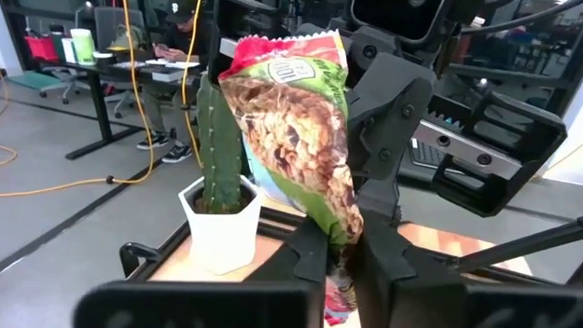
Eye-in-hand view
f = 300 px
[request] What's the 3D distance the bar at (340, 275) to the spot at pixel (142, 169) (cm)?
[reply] about 280.3 cm
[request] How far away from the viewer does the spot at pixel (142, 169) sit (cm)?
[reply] about 258.2 cm
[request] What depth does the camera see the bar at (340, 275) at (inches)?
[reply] about 3.6 in
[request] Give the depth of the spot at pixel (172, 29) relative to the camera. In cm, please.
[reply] about 259.2 cm
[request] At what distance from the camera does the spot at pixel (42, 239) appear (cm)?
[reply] about 176.5 cm
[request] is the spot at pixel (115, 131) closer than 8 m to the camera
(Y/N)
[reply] Y
